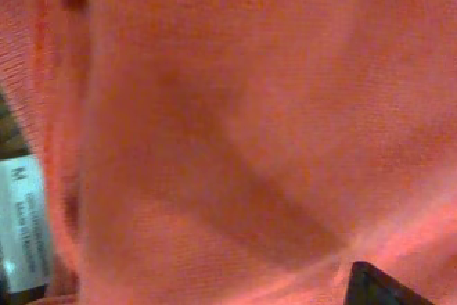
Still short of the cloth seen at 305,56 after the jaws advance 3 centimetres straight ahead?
No
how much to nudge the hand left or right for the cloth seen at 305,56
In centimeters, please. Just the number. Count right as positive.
2.7
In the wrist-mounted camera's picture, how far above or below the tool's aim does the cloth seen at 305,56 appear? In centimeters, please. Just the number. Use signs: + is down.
-4.5
